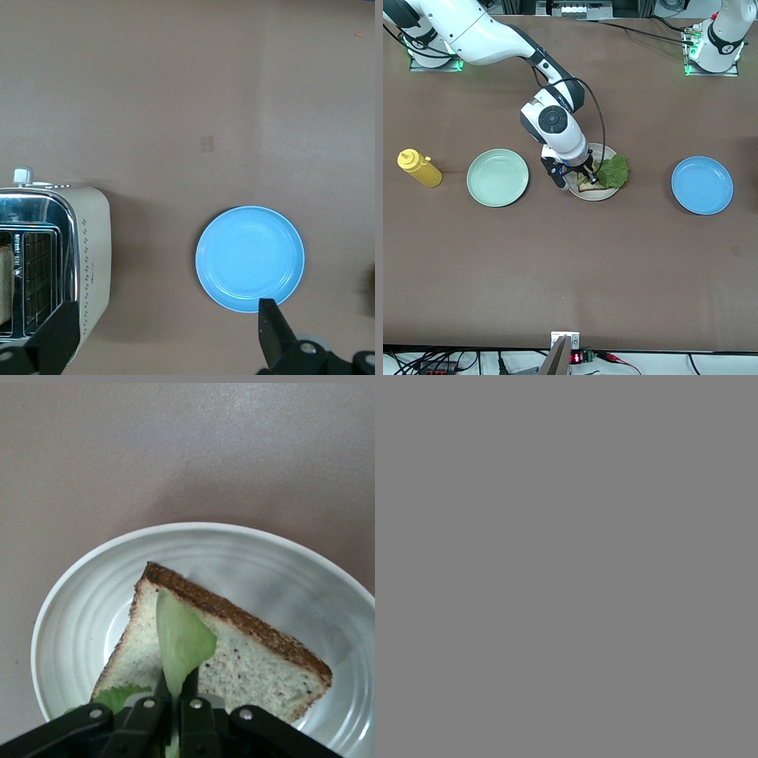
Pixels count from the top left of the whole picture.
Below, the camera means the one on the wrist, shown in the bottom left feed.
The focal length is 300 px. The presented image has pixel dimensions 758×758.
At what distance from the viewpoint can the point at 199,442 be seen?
0.452ft

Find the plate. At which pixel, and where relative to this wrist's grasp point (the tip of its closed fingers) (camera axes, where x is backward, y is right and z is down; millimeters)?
[372, 617], offset (42, 80, -41)

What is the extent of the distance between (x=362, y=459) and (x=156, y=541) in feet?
0.317

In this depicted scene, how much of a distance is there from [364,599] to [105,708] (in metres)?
0.110

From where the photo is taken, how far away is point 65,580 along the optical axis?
15.0cm

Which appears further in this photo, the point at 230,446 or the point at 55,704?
the point at 55,704

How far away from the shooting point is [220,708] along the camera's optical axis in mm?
122

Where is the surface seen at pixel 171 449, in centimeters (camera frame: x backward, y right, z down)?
(-14.2, -0.7, -5.6)

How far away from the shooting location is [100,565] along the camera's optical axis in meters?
0.150

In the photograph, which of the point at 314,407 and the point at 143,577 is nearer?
the point at 314,407

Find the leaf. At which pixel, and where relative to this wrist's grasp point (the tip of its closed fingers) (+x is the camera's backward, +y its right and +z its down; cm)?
[180,639], offset (3.5, 0.0, -3.2)

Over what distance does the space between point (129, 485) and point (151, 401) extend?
3.9cm

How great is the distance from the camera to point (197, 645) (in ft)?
0.428

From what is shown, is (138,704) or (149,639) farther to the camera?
(149,639)

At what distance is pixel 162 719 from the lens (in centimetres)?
11.6

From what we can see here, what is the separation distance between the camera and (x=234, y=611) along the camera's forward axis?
0.483 feet

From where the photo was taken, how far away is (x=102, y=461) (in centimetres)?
15.1

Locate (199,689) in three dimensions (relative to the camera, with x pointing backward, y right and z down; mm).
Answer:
(-161, 7, 64)

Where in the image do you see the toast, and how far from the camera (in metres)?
(247, 652), 0.147 metres
